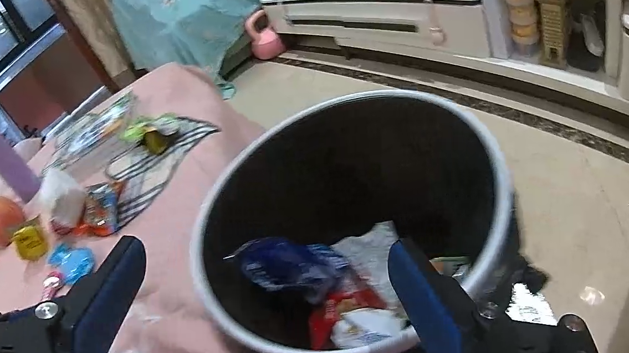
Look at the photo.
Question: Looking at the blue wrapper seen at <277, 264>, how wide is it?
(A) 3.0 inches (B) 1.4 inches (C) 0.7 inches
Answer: (B)

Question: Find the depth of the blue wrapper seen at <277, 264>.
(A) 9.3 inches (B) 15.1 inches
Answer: (A)

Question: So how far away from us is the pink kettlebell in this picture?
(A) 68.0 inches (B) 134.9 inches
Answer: (A)

